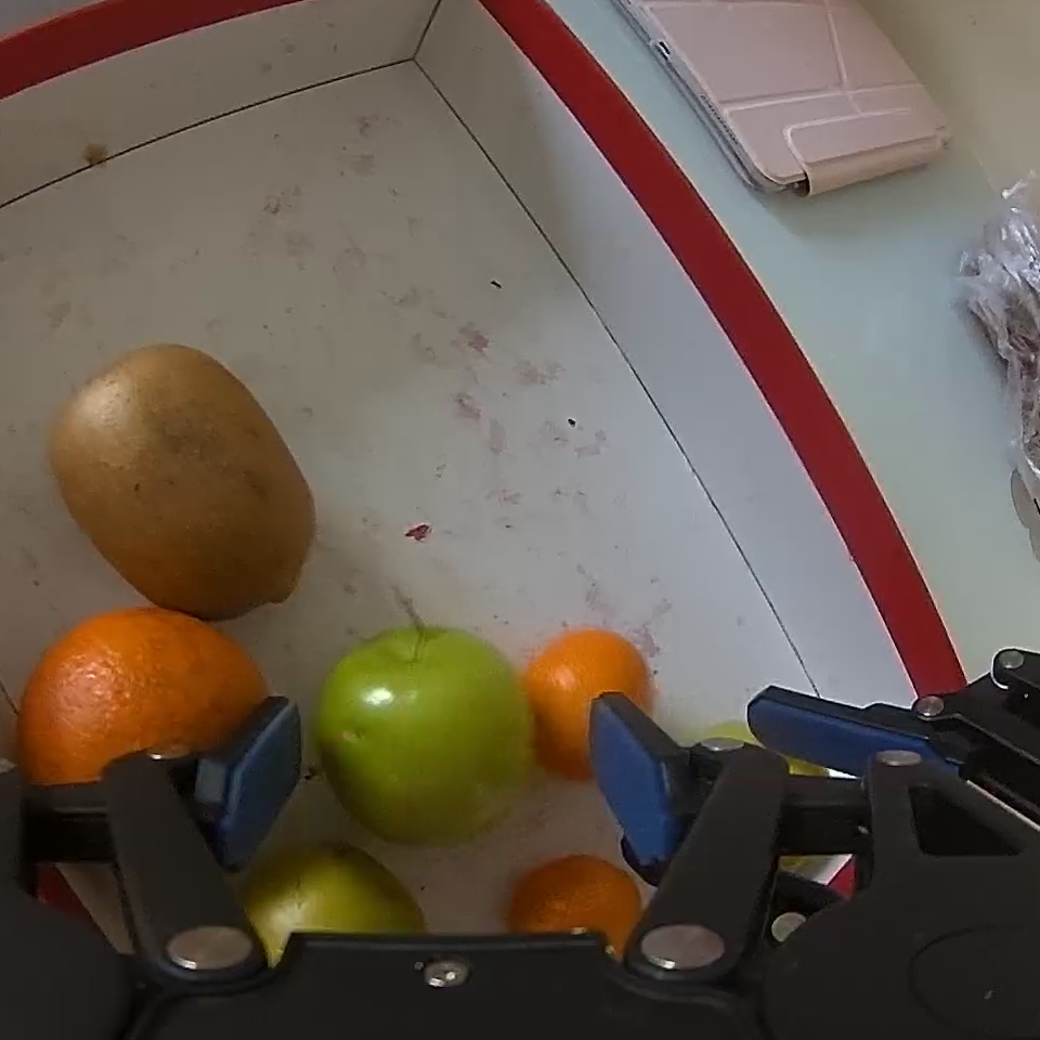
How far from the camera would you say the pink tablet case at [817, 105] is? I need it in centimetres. It's roughly 36.6 centimetres from the lens.
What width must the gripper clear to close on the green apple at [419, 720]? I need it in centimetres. 4.5 centimetres wide.
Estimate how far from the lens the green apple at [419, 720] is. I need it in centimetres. It's roughly 15.8 centimetres from the lens.
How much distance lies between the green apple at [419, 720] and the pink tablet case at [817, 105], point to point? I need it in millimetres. My estimate is 398 millimetres.
